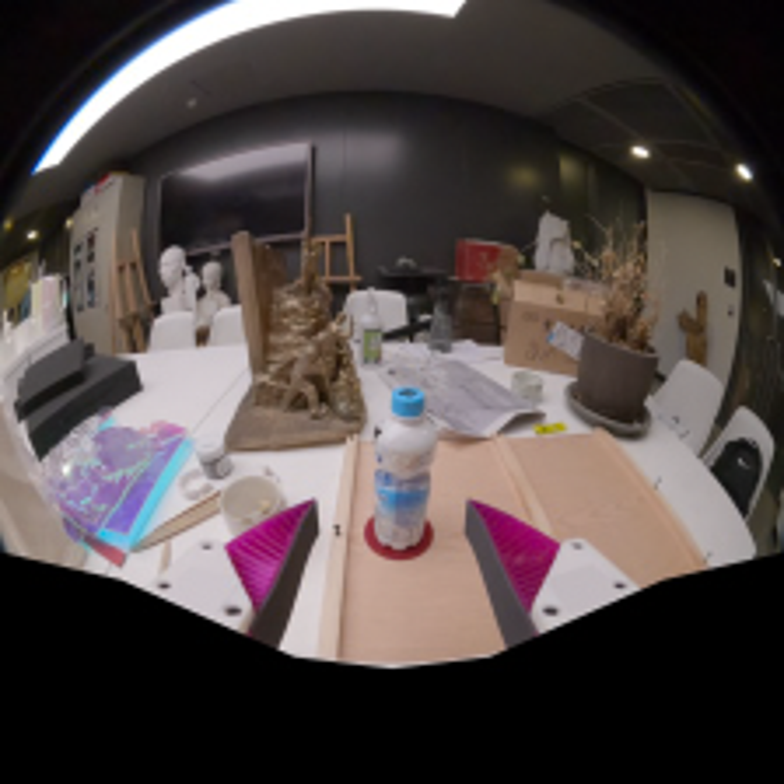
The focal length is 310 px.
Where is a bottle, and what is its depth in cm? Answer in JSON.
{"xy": [407, 442], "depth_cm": 27.2}
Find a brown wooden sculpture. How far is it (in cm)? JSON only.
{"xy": [306, 390], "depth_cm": 54.9}
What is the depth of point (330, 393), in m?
0.574
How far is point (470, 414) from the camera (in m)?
0.623
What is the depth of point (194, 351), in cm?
104.4
